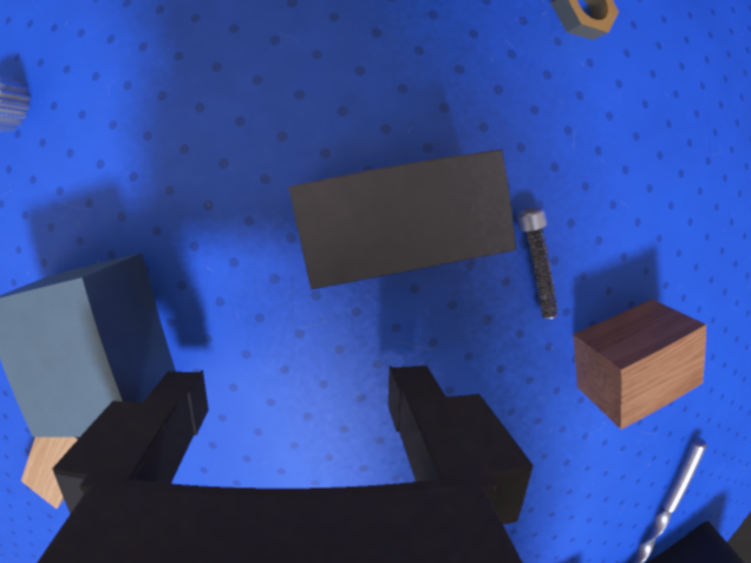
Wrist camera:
### fingertips—the block at (79, 344) distance?
0.083 m

### Report the horizontal and vertical correction that brings the gripper in line with the drill bit.
right 0.252 m / down 0.109 m

### Which way should you move, and how far in each direction, so you point directly at the bolt?
right 0.100 m / up 0.052 m

### how far forward along the gripper's axis is the drill bit relative to the finger tips
0.005 m

### how much sideways and how much vertical for the gripper to target the block at (639, 360)
right 0.137 m / up 0.016 m

### State the lateral offset of the block at (404, 217) with respect to the gripper tips.
right 0.034 m

### Distance from the end of the fingers to the gear, please.
0.180 m

### Sideways distance, fingertips to the nut?
right 0.118 m

